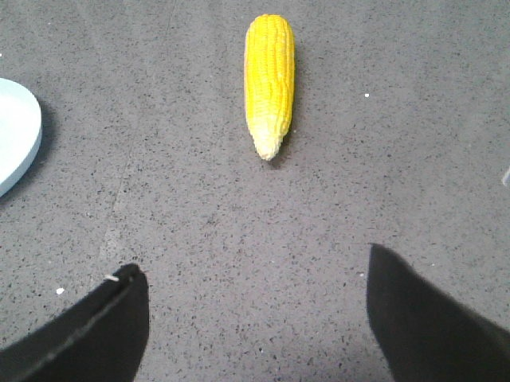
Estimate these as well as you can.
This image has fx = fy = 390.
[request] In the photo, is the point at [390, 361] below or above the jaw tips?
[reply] below
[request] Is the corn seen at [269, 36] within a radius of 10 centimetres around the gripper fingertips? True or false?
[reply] false
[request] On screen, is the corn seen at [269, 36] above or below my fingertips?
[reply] above
